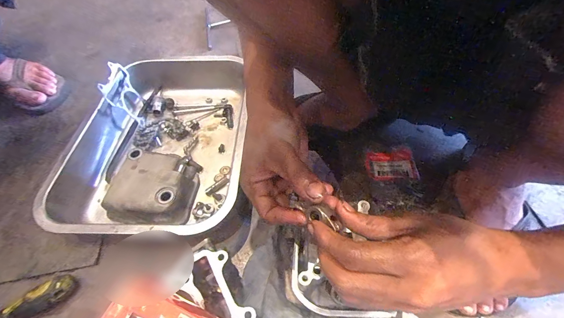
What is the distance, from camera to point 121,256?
40.2 centimetres

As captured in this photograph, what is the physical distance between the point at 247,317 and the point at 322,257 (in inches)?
4.24

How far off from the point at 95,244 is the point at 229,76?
36.9 centimetres

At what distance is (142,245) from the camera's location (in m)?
0.42

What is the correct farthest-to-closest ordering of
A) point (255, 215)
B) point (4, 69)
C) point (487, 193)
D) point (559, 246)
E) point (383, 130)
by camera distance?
point (4, 69) > point (383, 130) > point (255, 215) > point (487, 193) > point (559, 246)

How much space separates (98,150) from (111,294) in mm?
235

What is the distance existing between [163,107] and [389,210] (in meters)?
0.45

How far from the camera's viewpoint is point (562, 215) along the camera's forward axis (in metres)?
0.39

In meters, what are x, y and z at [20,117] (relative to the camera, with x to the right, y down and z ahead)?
(-0.515, -0.082, 0.549)

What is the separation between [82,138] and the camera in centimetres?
43.7

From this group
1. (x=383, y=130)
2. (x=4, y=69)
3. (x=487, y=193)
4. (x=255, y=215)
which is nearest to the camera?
(x=487, y=193)

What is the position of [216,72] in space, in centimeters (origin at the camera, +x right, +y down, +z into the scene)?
(-13.6, -17.8, 57.6)

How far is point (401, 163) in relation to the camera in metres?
0.44

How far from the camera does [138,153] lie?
1.411 ft

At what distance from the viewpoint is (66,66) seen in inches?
28.42

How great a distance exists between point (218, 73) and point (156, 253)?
1.172 feet

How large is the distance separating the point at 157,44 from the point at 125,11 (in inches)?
8.76

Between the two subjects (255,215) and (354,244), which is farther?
(255,215)

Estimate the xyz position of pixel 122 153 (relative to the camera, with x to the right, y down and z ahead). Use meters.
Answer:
(-0.277, -0.010, 0.485)

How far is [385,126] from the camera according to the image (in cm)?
46.3

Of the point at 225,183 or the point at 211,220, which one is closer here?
the point at 211,220

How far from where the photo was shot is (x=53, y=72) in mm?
643
